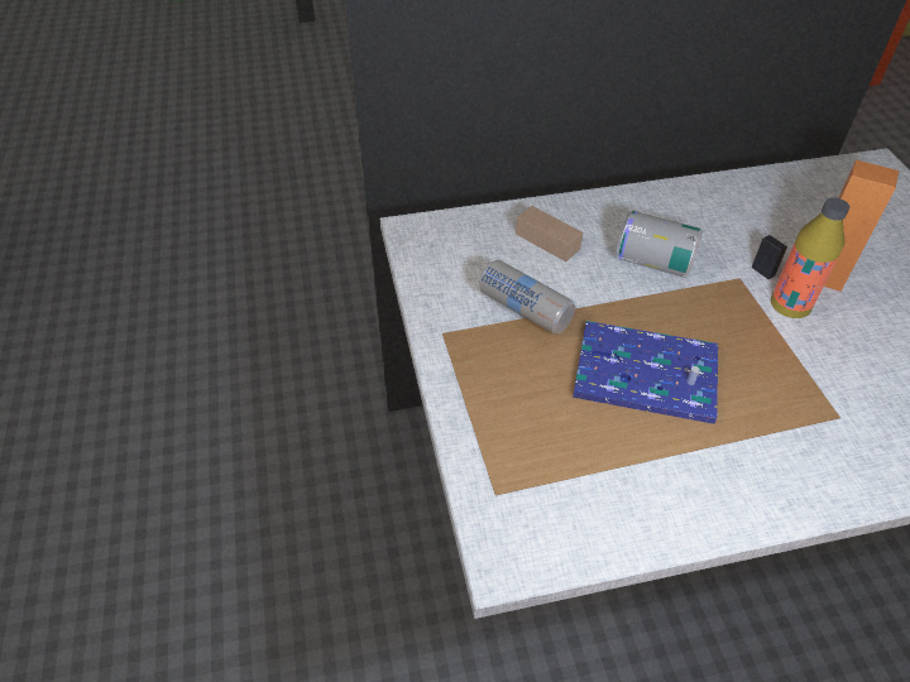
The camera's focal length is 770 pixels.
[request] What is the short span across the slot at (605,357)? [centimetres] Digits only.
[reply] 1.6
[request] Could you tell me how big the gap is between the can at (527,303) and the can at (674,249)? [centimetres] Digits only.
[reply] 13.1
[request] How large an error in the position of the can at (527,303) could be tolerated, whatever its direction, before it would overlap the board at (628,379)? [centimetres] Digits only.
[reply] 1.9
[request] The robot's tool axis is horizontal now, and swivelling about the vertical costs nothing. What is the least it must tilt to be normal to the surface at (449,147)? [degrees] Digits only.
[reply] 0
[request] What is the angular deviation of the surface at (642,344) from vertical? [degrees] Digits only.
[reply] 90
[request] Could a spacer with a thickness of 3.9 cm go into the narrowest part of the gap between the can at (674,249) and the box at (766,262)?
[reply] Yes.
